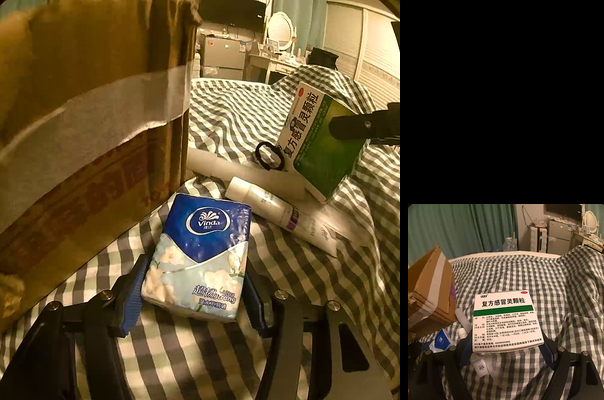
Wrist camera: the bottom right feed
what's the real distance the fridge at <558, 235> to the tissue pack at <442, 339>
About 68.5 inches.
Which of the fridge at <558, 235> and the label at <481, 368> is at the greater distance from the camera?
The fridge.
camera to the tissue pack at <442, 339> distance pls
About 6.5 inches.
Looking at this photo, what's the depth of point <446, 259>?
About 9.6 inches.
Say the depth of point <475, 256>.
About 15.9 inches.
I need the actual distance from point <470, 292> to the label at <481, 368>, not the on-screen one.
About 8.3 inches.
